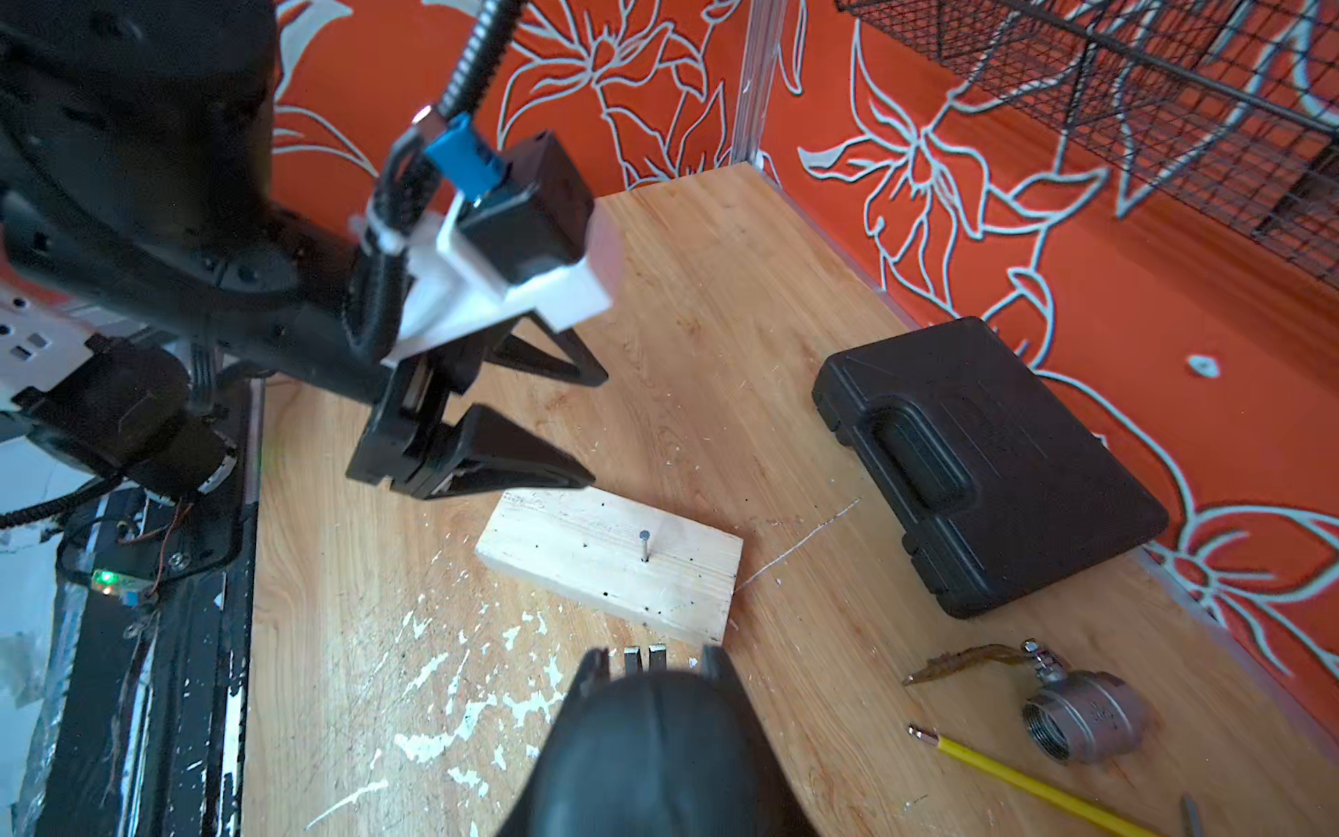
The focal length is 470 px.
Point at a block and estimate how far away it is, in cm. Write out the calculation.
Position in the image: (560, 538)
Opposite edges: (492, 513), (731, 595)
Size in the image = √((731 - 492)² + (595 - 513)²) = 253 px
True size ≈ 20.4 cm
Depth = focal length · true size / size in the image = 470 · 20.4 / 253 = 37.9 cm
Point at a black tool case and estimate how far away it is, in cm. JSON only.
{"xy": [1015, 503], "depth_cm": 37.4}
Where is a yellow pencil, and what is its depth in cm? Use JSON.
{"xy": [950, 748], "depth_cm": 33.4}
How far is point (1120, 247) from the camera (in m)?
0.40
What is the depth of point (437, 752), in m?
0.33
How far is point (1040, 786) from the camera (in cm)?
32.2
